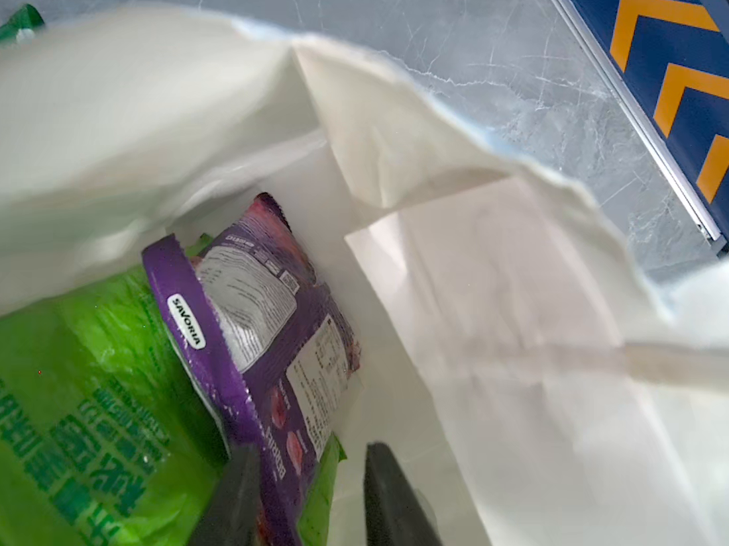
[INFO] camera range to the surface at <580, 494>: 8.6 cm.
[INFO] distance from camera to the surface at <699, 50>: 44.4 cm.
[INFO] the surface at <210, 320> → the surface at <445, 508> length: 27.9 cm.
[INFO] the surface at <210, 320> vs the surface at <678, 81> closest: The surface at <210, 320>.
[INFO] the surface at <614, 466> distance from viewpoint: 7.9 cm.
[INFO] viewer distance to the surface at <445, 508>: 34.5 cm.
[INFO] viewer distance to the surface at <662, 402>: 6.8 cm.
